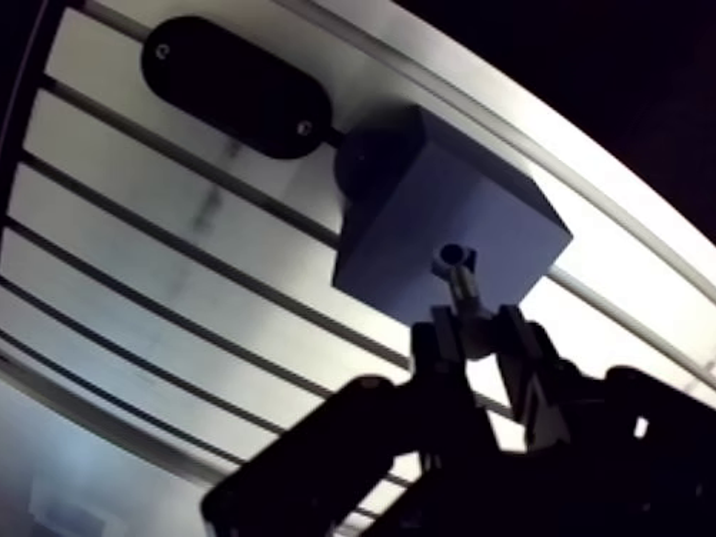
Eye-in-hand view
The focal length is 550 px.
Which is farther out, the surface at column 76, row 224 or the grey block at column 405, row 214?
The surface at column 76, row 224, by depth.
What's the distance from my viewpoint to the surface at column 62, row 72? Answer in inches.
That's 10.1 in.
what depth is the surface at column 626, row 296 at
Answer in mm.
About 307 mm from the camera.
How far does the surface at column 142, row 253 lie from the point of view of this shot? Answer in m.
0.309 m from the camera.
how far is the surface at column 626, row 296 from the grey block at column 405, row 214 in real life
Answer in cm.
Straight line: 17.6 cm.
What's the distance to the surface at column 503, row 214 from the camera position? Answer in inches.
Roughly 8.4 in from the viewpoint.
